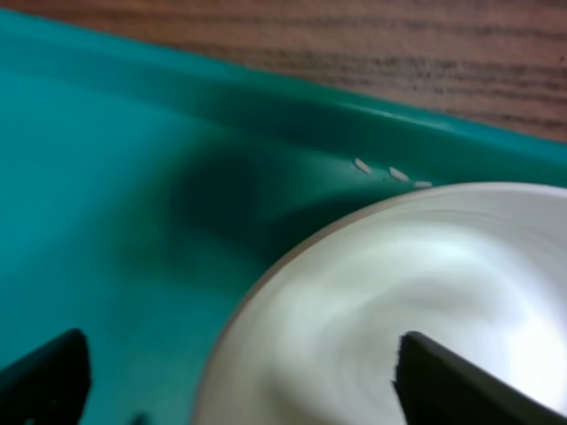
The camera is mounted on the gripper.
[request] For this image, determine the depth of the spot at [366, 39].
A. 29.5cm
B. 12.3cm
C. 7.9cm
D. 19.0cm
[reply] B
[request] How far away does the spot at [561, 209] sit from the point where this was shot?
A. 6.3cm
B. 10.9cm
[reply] B
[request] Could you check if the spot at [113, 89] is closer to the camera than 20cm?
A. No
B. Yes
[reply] B
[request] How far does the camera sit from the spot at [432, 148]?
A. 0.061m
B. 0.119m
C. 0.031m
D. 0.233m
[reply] B
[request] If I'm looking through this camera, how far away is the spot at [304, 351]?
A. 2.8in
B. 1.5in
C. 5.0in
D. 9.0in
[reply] C
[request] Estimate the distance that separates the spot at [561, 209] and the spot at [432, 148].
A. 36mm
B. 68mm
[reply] A
